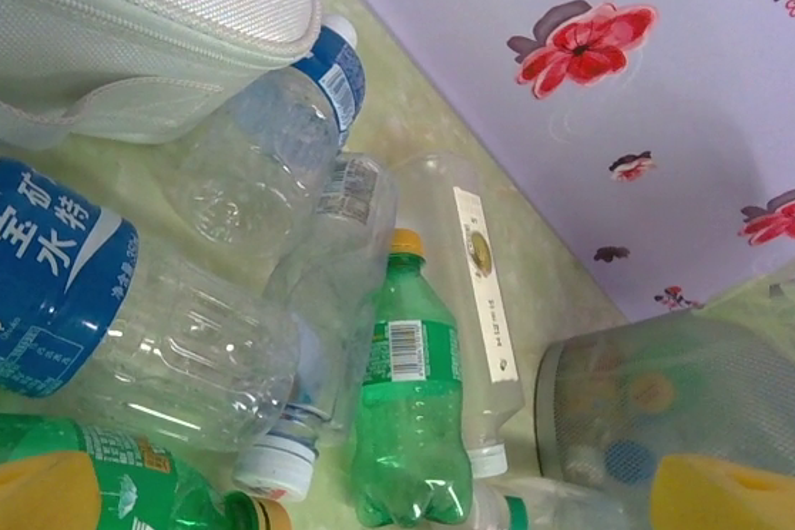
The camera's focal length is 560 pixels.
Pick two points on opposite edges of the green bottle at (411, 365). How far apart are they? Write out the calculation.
Actual size ≈ 15.9 cm
Edge pixels: (411, 231), (411, 526)
Apparent size = 526 − 231 = 295 px
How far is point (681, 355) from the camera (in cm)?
42.1
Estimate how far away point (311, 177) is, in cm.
25.6
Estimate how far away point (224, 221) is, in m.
0.257
